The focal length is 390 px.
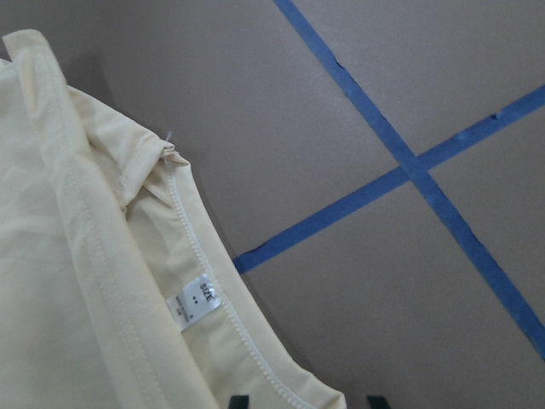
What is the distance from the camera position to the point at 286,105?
0.243 m

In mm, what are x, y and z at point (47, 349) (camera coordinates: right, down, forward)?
(-127, 82, 221)

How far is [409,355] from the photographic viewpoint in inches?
7.16

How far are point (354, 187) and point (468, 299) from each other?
0.078m

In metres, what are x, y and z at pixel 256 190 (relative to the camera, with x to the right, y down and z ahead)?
(-0.010, -0.007, 0.228)

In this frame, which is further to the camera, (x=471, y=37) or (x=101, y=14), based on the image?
(x=101, y=14)

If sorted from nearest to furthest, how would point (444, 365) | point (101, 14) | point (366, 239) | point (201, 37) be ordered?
1. point (444, 365)
2. point (366, 239)
3. point (201, 37)
4. point (101, 14)

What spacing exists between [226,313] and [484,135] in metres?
0.167

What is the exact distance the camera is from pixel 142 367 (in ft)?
0.638

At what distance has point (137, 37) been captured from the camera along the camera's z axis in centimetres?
28.7

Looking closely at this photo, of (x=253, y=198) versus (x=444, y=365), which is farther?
(x=253, y=198)

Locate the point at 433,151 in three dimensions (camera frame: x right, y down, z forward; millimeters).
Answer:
(87, -28, 214)

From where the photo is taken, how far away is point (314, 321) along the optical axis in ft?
0.645

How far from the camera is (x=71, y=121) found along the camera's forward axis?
25.0cm

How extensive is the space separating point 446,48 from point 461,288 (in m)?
0.142

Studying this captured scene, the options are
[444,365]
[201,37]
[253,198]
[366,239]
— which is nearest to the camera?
[444,365]

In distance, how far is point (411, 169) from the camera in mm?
212

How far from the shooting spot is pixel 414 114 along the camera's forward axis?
22.4cm

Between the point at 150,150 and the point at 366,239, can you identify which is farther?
the point at 150,150

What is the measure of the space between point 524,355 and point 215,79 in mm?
227

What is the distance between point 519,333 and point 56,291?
246 millimetres

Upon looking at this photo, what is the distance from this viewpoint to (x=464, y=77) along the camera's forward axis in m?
0.225

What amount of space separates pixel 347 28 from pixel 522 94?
4.32 inches
